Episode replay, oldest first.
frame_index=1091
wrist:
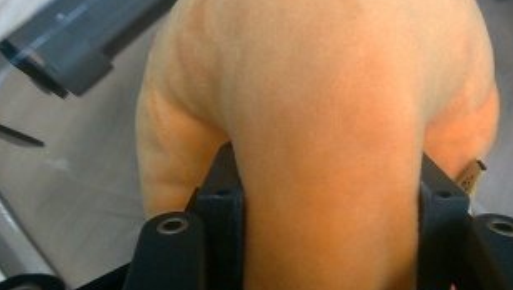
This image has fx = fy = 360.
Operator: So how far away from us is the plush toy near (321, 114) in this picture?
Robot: approx. 0.074 m
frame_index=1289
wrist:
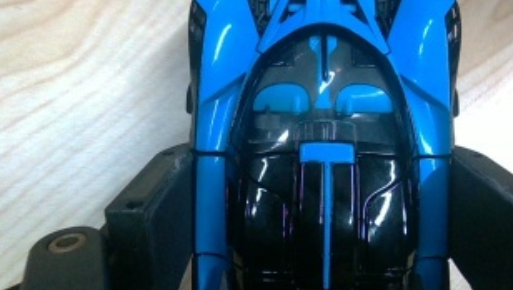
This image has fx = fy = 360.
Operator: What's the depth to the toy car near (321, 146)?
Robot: approx. 0.079 m
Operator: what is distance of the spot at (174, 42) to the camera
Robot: approx. 0.132 m
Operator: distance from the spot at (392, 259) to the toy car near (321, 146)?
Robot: approx. 0.029 m
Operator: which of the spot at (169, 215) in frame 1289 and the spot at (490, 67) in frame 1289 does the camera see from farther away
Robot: the spot at (490, 67) in frame 1289
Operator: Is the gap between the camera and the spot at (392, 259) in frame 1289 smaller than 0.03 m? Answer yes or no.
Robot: no
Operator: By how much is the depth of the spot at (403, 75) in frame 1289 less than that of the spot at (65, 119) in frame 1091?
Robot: 0.163 m
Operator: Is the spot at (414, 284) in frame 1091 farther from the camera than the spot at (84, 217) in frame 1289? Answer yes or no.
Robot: no
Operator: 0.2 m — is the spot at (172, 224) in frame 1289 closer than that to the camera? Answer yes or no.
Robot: yes
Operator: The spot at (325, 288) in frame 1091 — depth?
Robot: approx. 0.072 m
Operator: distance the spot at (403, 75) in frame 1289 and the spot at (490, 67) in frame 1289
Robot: approx. 0.068 m
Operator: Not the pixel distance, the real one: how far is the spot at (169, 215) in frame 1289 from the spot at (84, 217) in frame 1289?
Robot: approx. 0.062 m
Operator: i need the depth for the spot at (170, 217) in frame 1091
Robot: approx. 0.077 m
